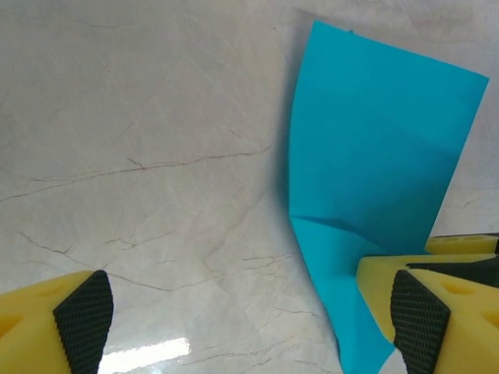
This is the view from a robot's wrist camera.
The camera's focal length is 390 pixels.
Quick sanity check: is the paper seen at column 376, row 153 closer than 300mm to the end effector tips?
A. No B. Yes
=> B
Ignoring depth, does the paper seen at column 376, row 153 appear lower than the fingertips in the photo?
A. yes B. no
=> B
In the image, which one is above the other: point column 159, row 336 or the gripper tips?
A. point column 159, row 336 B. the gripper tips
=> B
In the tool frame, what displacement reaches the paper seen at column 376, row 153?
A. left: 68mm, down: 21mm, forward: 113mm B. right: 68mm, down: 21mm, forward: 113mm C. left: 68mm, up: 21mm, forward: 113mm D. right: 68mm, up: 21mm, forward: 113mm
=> B
